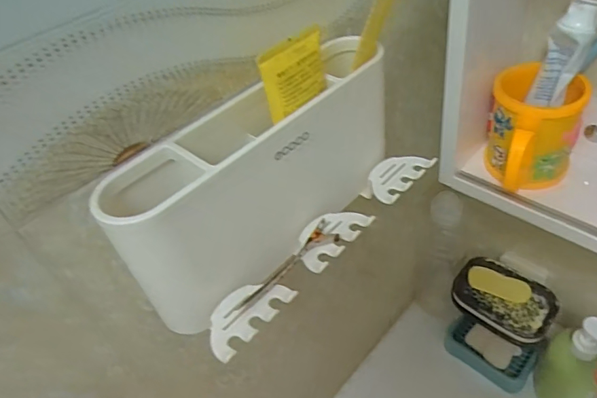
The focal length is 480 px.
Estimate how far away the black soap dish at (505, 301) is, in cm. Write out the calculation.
Opposite edges: (454, 277), (550, 325)
Physical span ≈ 14.6 cm
Span in pixels = √((550 - 454)² + (325 - 277)²) = 107 px
Distance = focal length · physical span / span in pixels = 480 · 14.6 / 107 = 65.5 cm
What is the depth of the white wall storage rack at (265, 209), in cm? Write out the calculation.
Opposite edges: (104, 233), (384, 48)
Physical span ≈ 22.7 cm
Span in pixels = √((384 - 104)² + (233 - 48)²) = 336 px
Distance = focal length · physical span / span in pixels = 480 · 22.7 / 336 = 32.4 cm
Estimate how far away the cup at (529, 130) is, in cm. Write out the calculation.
Opposite edges: (536, 61), (536, 189)
Physical span ≈ 12.1 cm
Span in pixels = 189 - 61 = 128 px
Distance = focal length · physical span / span in pixels = 480 · 12.1 / 128 = 45.4 cm
